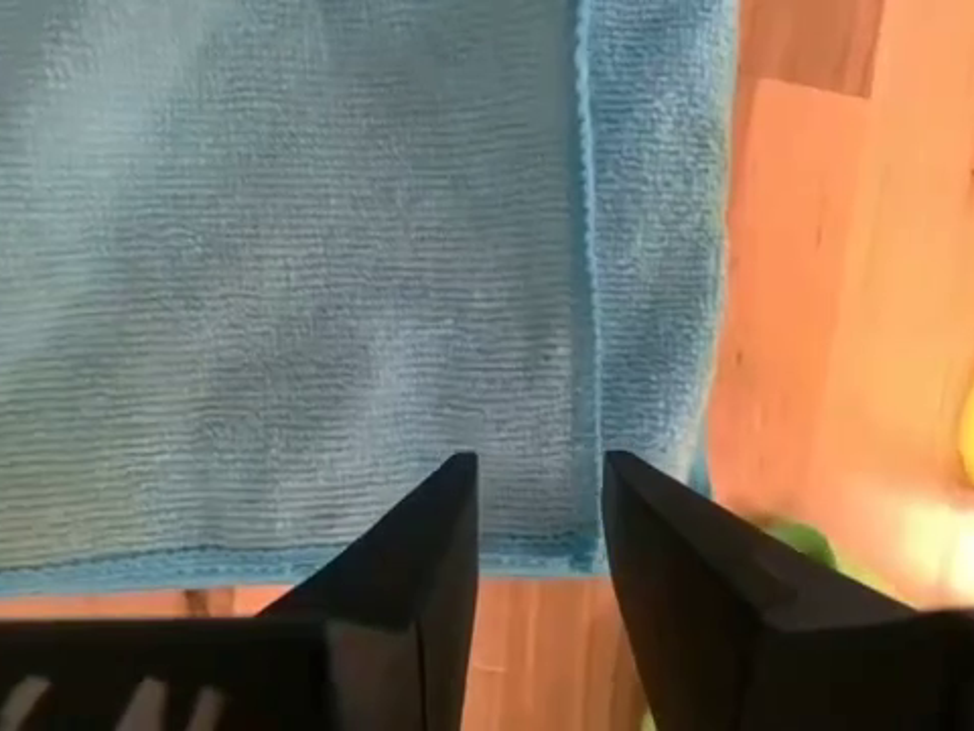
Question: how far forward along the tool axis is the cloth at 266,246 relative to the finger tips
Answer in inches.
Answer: 1.4 inches

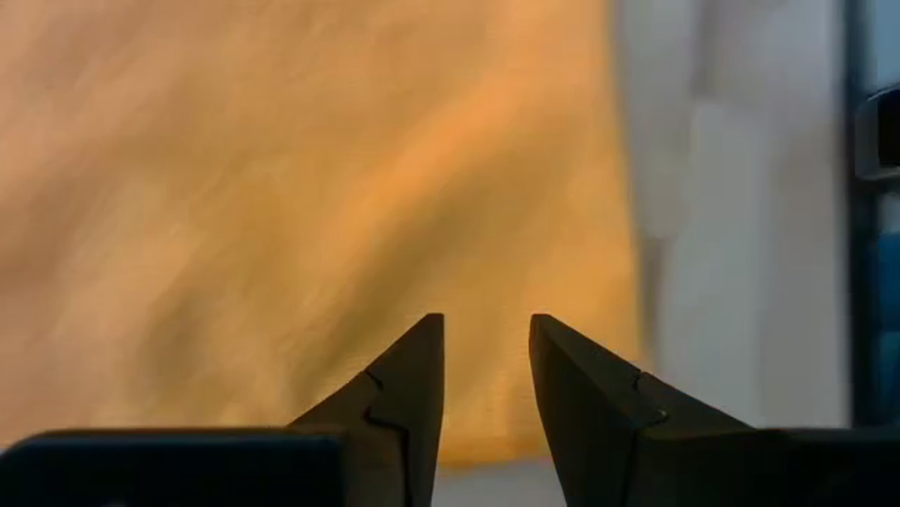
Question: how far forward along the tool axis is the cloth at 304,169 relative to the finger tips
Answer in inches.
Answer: 1.8 inches

